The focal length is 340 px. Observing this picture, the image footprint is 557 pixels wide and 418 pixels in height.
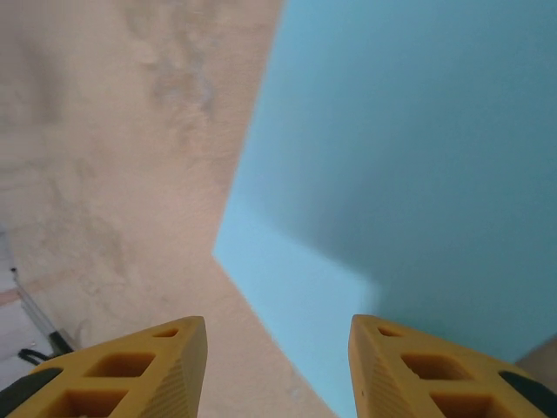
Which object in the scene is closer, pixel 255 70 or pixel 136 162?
pixel 255 70

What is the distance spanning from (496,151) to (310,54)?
5.5cm

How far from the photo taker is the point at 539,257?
74 mm

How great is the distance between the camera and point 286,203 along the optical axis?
119mm

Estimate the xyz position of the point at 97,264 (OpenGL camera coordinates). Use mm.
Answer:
(-144, -46, -274)

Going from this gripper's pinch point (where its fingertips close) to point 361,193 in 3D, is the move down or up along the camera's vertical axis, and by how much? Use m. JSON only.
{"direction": "up", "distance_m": 0.038}

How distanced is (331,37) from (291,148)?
1.36 inches

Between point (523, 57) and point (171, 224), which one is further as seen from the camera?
point (171, 224)

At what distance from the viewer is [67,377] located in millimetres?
62

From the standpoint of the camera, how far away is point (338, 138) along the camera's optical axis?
0.099 m

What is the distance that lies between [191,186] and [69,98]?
0.134 meters

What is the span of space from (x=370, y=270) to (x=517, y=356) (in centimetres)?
4.0

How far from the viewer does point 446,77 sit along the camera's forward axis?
0.076 metres

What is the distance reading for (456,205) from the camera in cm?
8.2

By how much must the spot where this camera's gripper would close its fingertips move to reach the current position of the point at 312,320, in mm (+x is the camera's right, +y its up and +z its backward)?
(12, -8, -32)

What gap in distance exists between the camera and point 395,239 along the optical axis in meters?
0.095

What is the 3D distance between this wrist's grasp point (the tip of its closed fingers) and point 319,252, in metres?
0.031

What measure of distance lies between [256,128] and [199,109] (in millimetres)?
32

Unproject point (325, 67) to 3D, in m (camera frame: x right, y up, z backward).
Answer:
(0.014, 0.039, -0.095)

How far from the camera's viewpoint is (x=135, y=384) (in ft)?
0.195

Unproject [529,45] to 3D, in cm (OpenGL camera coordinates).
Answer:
(4.9, 3.1, -6.6)

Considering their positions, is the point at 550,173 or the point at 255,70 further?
the point at 255,70

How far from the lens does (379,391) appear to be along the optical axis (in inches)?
2.71

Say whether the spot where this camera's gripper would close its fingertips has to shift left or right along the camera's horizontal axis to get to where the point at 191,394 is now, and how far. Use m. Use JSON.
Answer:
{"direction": "left", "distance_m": 0.021}

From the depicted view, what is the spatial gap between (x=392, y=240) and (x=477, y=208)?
2.4 centimetres

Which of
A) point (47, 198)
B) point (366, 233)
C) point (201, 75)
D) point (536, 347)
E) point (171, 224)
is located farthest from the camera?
point (47, 198)

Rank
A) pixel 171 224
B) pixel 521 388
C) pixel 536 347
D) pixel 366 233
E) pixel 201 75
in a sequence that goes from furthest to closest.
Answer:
pixel 171 224 > pixel 201 75 > pixel 366 233 > pixel 536 347 > pixel 521 388
